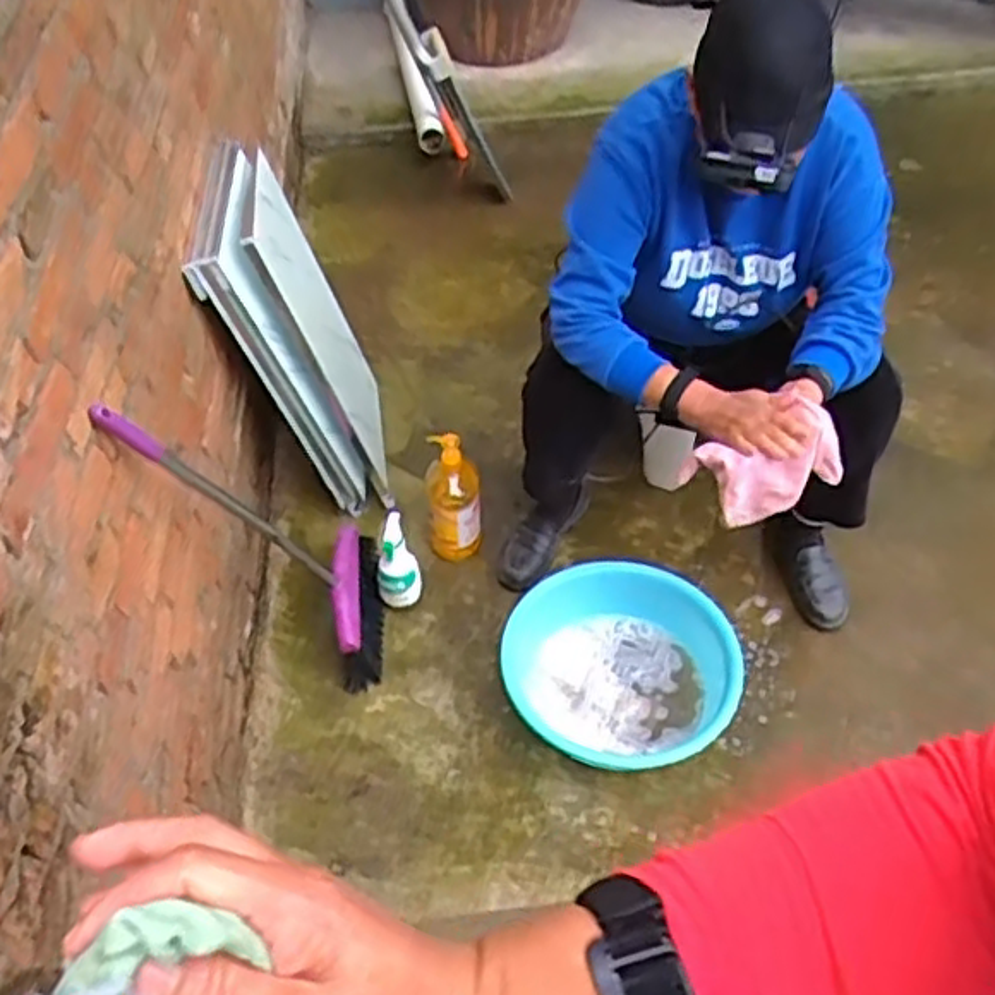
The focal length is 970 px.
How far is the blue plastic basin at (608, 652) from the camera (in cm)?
160.1
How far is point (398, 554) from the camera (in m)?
1.653
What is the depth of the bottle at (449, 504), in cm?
173.4
